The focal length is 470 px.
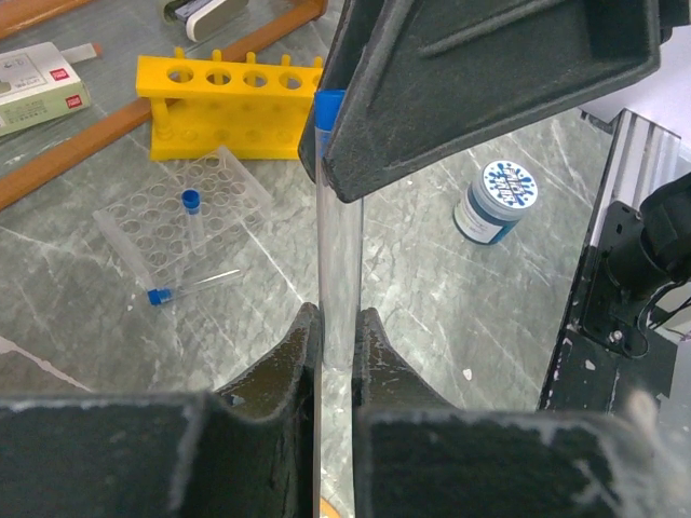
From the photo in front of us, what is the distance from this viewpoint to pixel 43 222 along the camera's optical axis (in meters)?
0.42

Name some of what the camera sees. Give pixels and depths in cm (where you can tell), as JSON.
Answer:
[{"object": "blue cap", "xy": [327, 108], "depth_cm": 11.1}, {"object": "yellow tube rack", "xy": [233, 103]}, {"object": "clear well plate", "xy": [233, 183]}, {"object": "clear tube", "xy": [340, 243]}]

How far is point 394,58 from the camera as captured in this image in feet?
0.32

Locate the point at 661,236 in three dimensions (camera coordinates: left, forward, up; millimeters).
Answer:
(-295, 420, 21)

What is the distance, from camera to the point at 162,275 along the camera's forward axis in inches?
16.41

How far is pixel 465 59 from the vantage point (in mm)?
102

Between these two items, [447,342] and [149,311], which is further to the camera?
[447,342]

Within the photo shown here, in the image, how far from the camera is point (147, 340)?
0.39 m

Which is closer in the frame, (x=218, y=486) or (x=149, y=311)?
(x=218, y=486)

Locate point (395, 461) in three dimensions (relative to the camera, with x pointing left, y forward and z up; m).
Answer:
(-0.003, 0.031, -0.014)

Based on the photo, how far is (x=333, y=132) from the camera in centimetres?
10.5

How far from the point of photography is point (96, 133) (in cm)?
44.5

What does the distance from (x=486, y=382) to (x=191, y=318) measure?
0.895 feet

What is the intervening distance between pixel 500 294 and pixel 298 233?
0.22 meters

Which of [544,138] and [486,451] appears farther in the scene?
[544,138]

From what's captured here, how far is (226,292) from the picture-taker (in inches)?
16.63

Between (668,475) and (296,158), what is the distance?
479 millimetres

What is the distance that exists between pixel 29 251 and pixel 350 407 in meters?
0.43
